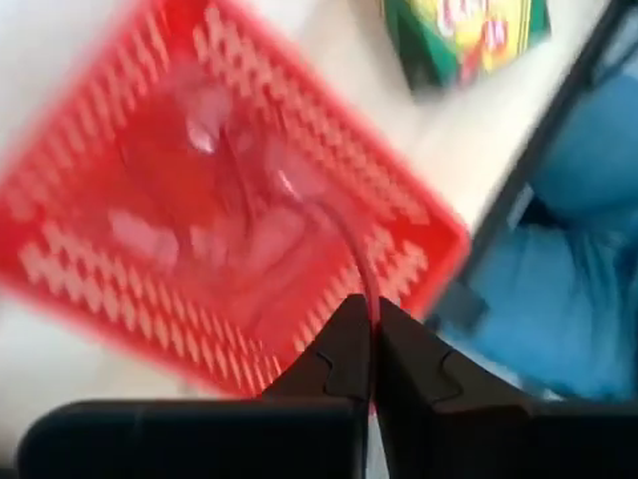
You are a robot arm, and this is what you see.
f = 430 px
**When you look at this picture and think about how far things are from the camera, which would you say is nearer, the spot at <201, 286> or the spot at <549, 131>? Answer in a sentence.**
The spot at <201, 286> is closer to the camera.

**Let me know the depth of the red basket seen at <61, 253>. Report lengths in centimetres. No need to be exact. Tell me briefly.**
Around 16 cm.

**the spot at <380, 407> vs the spot at <49, 293>, which is further away
Answer in a sentence.**
My answer is the spot at <49, 293>.

**What distance separates the spot at <72, 367> from the camera in centimetres? No need to be exact. Tell me briefly.**
Approximately 19 cm.

**Distance of the spot at <227, 178> from camera < 34 cm? Yes or no?**
Yes

**What depth does the camera see the spot at <483, 136> at in centimetres? No need to be exact. Answer in a sentence.**
I'd say 24 cm.

**How far from the spot at <227, 178> is the spot at <49, 293> in centimetres? No need to be exact. Answer in a sentence.**
It comes to 9 cm.

**what's the real distance the red basket seen at <61, 253> to the spot at <72, 367>
Report lengths in centimetres. No need to be exact. Tell me briefly.**
Roughly 6 cm in a straight line.

